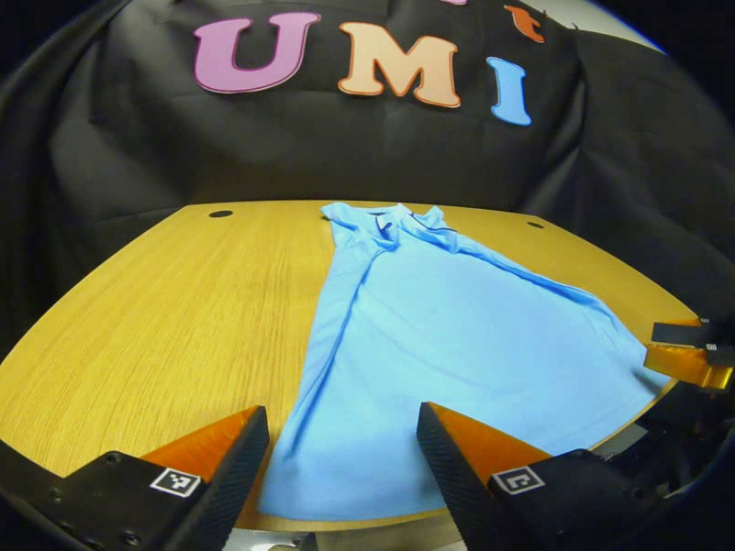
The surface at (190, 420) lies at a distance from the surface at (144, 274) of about 28.2 cm.
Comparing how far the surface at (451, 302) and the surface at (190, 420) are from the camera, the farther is the surface at (451, 302).
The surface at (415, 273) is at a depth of 36.9 cm.
